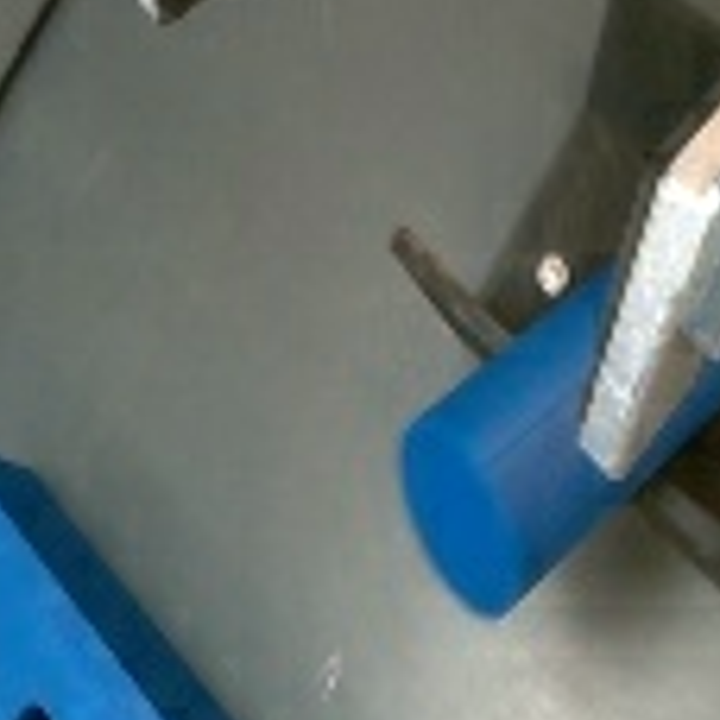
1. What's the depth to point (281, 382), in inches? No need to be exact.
15 inches
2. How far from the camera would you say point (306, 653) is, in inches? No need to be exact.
14 inches
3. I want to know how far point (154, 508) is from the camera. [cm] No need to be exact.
40 centimeters
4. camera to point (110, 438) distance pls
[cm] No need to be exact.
42 centimeters
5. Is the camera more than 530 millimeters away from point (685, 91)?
no
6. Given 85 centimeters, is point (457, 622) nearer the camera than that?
yes
